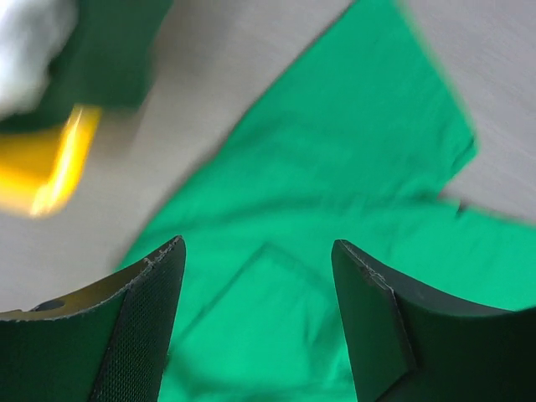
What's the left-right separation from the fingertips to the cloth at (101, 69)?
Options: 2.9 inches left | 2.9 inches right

2.9 inches left

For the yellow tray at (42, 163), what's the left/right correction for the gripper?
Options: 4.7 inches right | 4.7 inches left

4.7 inches left

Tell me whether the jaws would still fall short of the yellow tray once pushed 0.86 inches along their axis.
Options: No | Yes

Yes

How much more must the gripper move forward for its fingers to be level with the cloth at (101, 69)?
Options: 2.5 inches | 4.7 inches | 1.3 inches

2.5 inches

